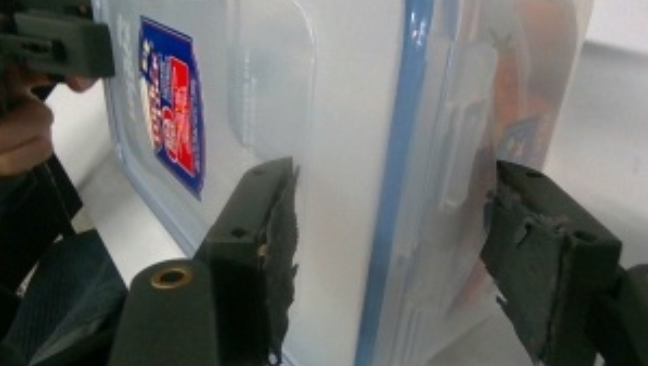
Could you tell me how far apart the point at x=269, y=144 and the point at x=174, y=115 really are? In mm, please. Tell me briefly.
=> Looks like 79mm.
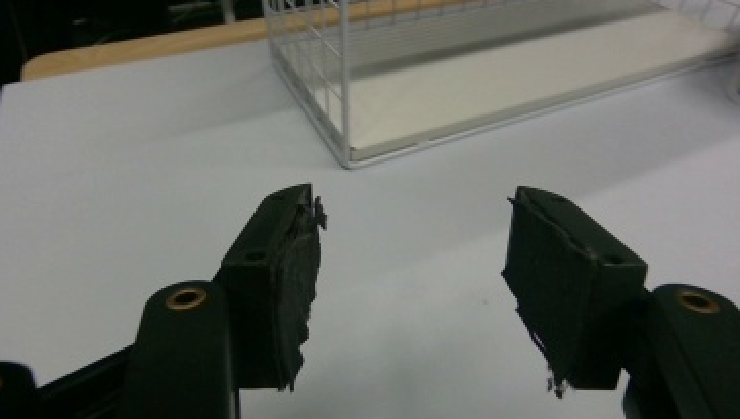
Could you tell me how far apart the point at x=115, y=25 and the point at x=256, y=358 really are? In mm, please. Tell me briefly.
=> Looks like 1879mm.
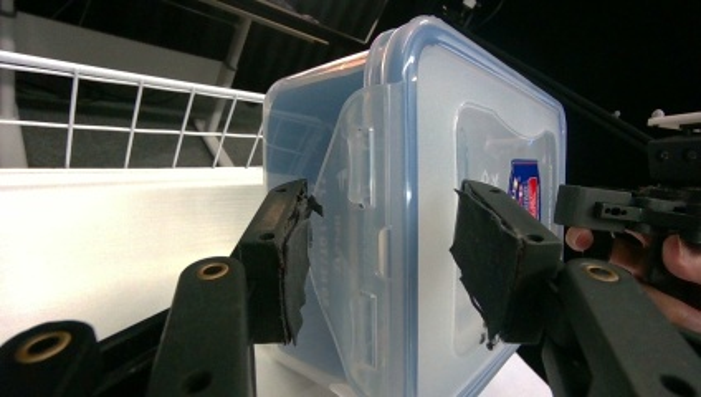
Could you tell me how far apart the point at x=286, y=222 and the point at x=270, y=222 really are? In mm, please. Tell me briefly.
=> Looks like 4mm.
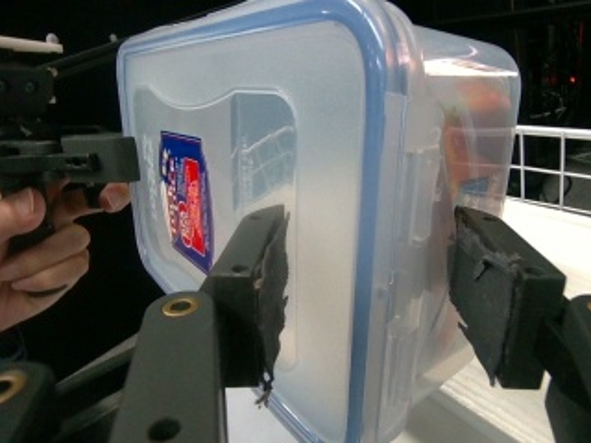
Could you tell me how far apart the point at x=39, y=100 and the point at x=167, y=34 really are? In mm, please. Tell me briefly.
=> Looks like 135mm.
